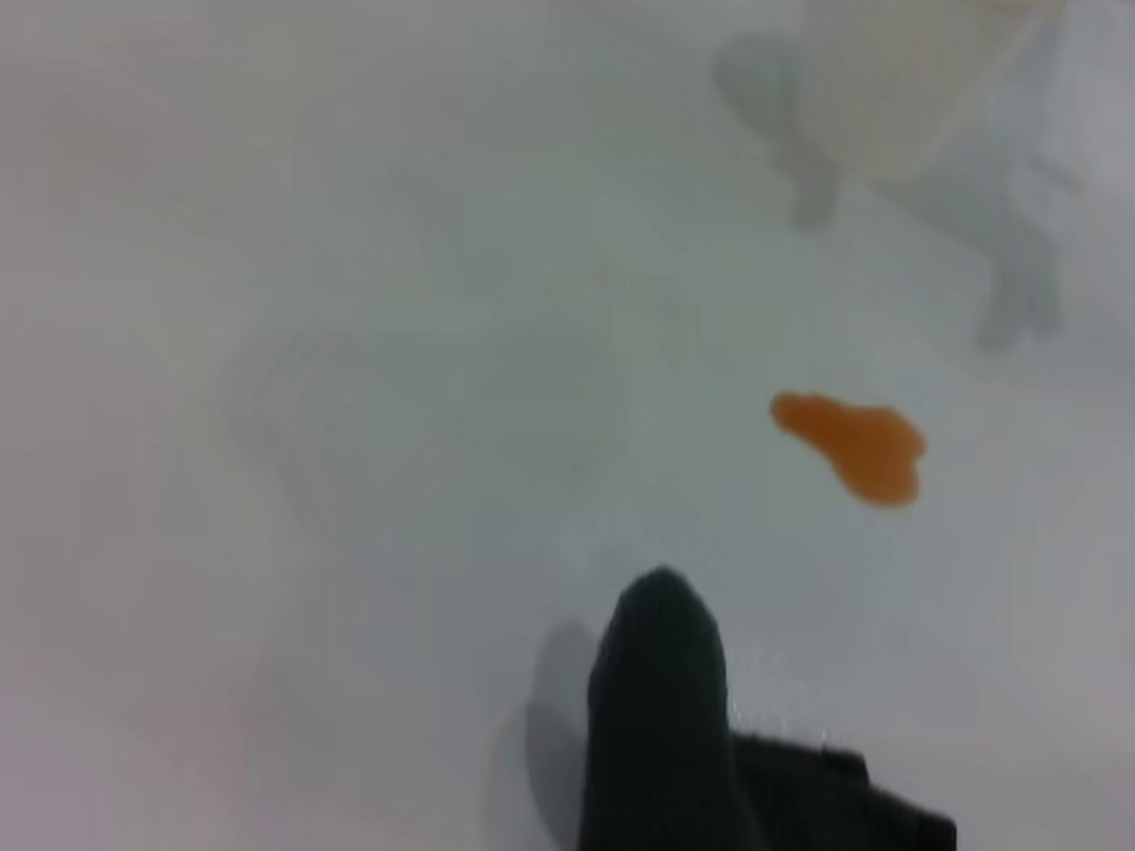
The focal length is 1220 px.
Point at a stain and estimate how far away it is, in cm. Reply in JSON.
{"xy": [871, 444], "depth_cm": 34.7}
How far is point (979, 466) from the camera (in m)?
0.355
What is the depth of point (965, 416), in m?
0.366
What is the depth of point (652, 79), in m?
0.428
